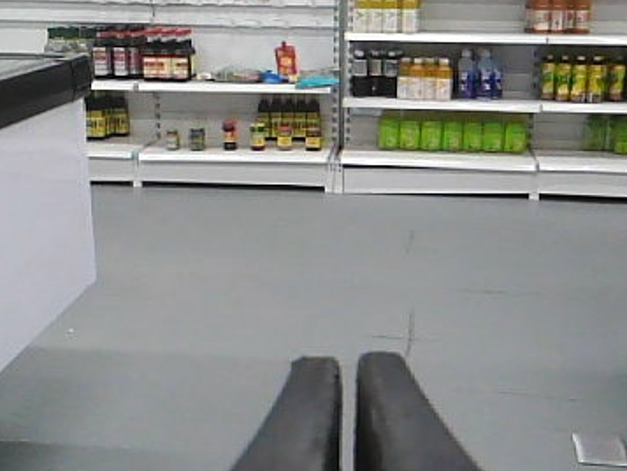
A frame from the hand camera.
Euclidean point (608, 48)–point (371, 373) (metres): 4.04
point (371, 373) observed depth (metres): 0.11
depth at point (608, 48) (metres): 3.84
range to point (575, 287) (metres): 2.82
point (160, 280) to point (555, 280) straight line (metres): 1.30
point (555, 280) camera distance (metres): 2.87
